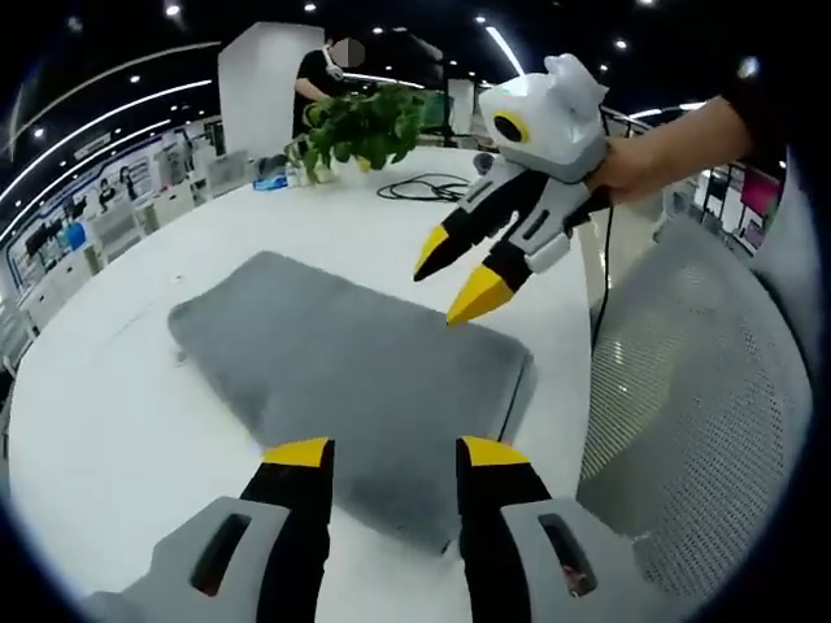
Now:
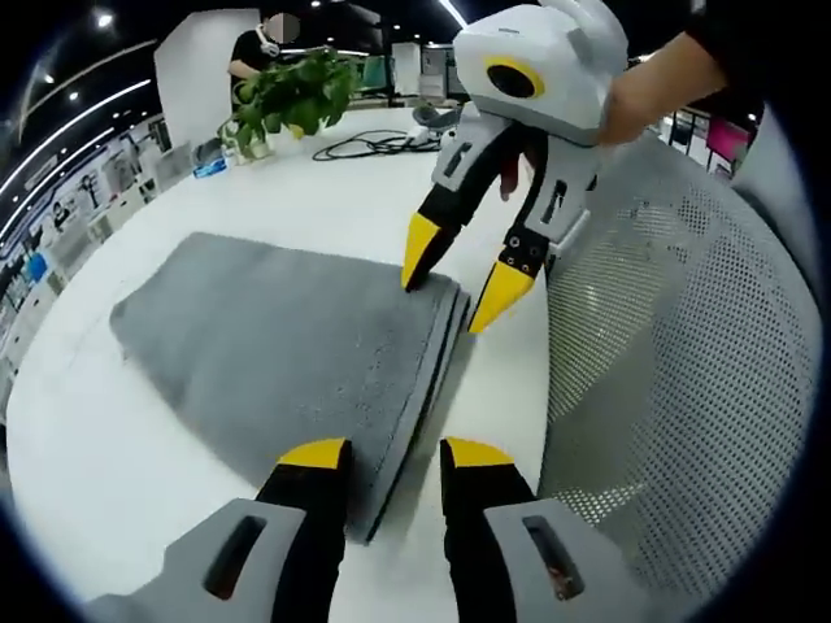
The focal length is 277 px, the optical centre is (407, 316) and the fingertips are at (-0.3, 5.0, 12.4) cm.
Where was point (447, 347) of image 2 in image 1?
[513, 406]
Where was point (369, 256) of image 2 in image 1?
[429, 303]
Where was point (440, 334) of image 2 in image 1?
[510, 393]
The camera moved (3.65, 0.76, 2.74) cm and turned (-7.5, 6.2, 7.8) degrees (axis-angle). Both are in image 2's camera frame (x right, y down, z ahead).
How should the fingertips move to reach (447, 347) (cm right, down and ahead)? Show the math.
Same point in image 1: (513, 406)
Lens distortion: too large to triangulate
Depth by eye ~ 16.7 cm
Right of the camera = (x - centre x) * depth / focal length = (447 - 407) * 16.7 / 277 = 2.4 cm
Down from the camera = (y - centre y) * depth / focal length = (347 - 316) * 16.7 / 277 = 1.9 cm
From the fingertips = (right, down, depth) - fingertips = (2.4, 1.9, 16.7) - (-0.3, 5.0, 12.4) = (2.7, -3.1, 4.3) cm
Is that point where the fingertips would close? no
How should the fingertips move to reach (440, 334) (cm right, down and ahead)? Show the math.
Same point in image 1: (510, 393)
Lens distortion: too large to triangulate
Depth by eye ~ 16.4 cm
Right of the camera = (x - centre x) * depth / focal length = (440 - 407) * 16.4 / 277 = 2.0 cm
Down from the camera = (y - centre y) * depth / focal length = (334 - 316) * 16.4 / 277 = 1.1 cm
From the fingertips = (right, down, depth) - fingertips = (2.0, 1.1, 16.4) - (-0.3, 5.0, 12.4) = (2.3, -3.9, 4.0) cm
Is that point where the fingertips would close? no
